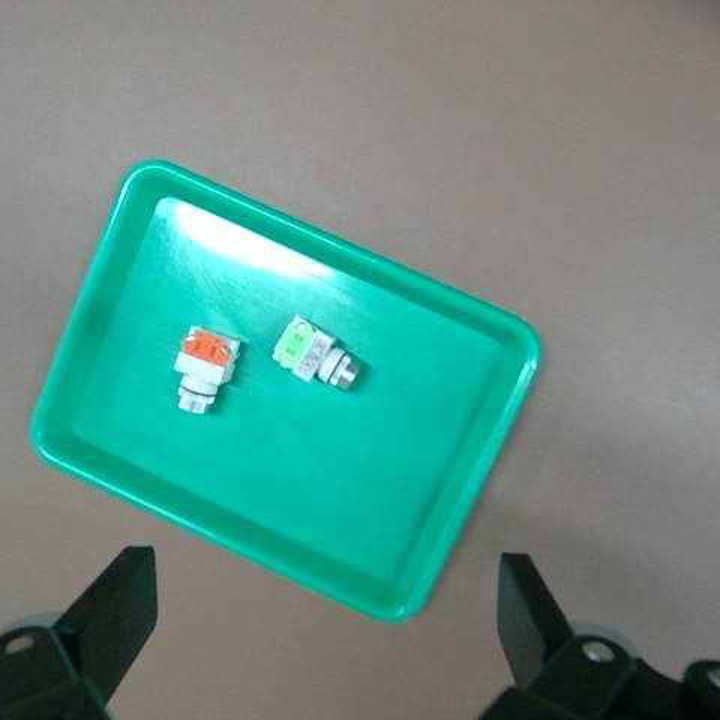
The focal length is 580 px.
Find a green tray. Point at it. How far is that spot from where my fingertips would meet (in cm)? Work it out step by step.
Where the fingertips would meet: at (328, 586), depth ≈ 16.4 cm
Green tray: at (345, 491), depth ≈ 46.4 cm
Ahead = object depth − fingertip depth = 46.4 − 16.4 = 30.0 cm
Right of the fingertips ≈ -0.5 cm
Down from the fingertips ≈ 3.7 cm
Total distance = √(ahead² + right² + down²) = √(30.0² + (-0.5)² + 3.7²) = 30.2 cm
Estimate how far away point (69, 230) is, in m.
0.460
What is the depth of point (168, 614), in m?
0.482
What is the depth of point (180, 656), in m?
0.485
